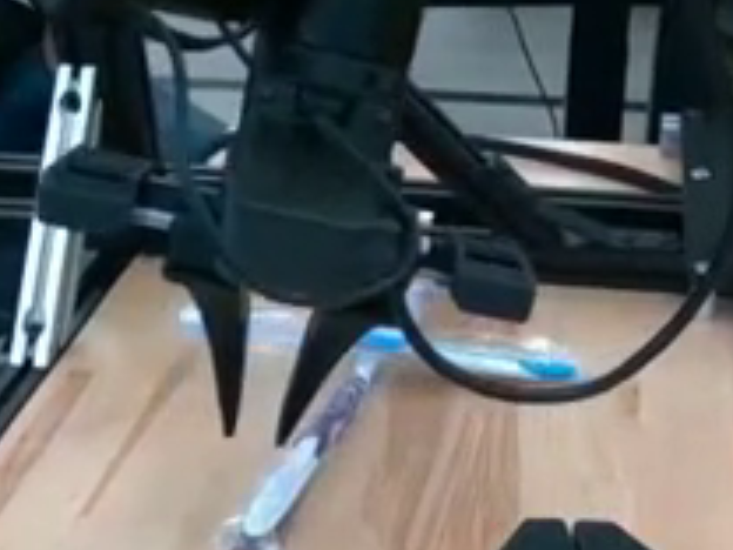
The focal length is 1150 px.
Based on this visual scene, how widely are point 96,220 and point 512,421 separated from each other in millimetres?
200

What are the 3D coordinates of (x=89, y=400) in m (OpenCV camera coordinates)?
(-0.125, 0.058, 0.528)

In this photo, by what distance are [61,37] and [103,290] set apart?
12.8 centimetres

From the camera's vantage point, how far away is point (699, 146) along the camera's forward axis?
26.30 inches

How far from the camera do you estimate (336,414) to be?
0.506 metres

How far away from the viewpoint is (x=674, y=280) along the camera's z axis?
0.578 m

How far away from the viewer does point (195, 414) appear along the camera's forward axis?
51.6 centimetres

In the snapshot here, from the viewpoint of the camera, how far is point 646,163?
699 mm

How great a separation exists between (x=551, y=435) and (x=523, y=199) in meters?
0.147

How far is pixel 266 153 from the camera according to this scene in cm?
38.6

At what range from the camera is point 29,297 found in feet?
1.842

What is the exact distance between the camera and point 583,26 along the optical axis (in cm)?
98.0

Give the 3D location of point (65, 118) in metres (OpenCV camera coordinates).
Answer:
(-0.146, -0.076, 0.581)

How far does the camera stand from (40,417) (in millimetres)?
520

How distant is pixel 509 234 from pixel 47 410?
24.3 centimetres

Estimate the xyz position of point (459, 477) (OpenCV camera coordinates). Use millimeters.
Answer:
(40, 85, 469)

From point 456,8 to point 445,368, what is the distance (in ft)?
1.784
